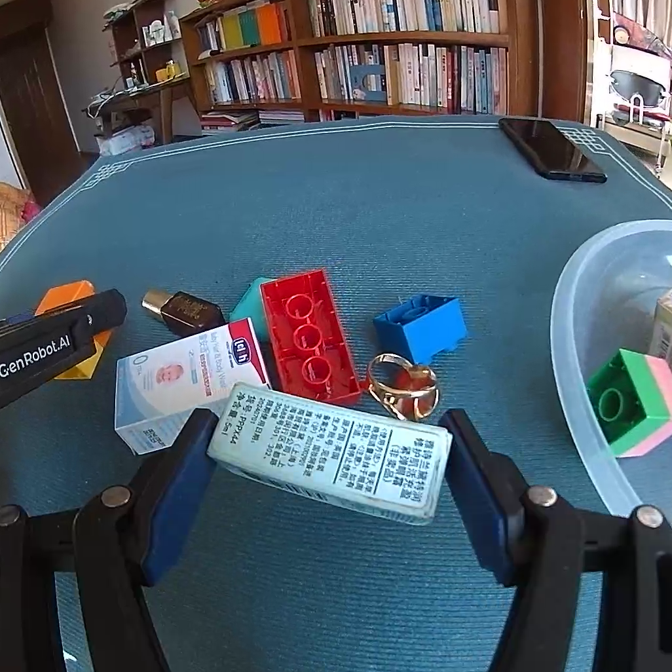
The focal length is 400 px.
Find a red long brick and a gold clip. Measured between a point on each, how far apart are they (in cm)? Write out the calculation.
Red long brick: at (309, 339), depth ≈ 17.9 cm
Gold clip: at (404, 388), depth ≈ 16.2 cm
Difference across the image ≈ 4.4 cm
Depth difference = 17.9 − 16.2 = 1.7 cm
Distance = √(difference across the image² + depth difference²) = √(4.4² + 1.7²) = 4.7 cm
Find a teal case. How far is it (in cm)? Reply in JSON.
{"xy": [247, 300], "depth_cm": 22.0}
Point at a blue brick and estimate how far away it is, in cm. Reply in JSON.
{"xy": [420, 326], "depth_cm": 16.9}
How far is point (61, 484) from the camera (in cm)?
15.9
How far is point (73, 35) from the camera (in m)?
2.743
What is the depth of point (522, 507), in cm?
6.8
